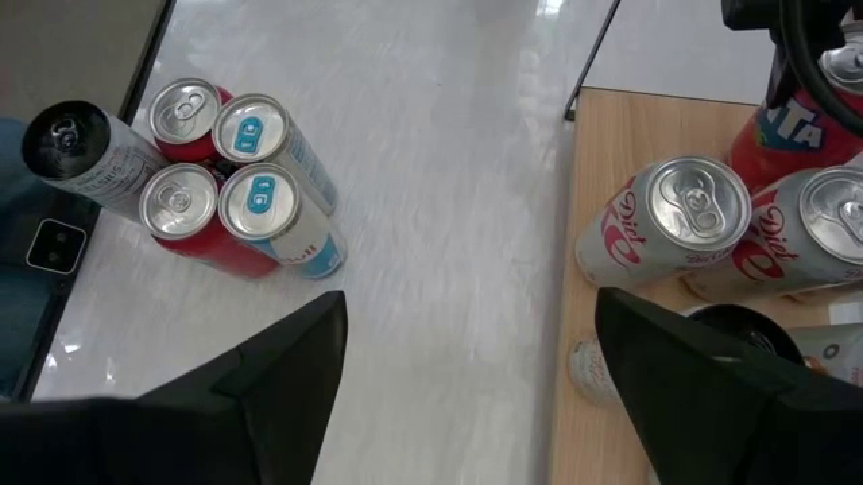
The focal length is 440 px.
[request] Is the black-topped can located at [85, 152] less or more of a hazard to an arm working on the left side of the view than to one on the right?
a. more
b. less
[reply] a
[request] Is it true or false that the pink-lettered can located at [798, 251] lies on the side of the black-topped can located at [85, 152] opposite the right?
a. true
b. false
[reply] b
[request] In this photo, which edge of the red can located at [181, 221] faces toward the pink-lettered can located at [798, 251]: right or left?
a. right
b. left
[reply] a
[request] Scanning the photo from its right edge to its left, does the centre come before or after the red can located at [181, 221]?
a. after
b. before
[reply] b
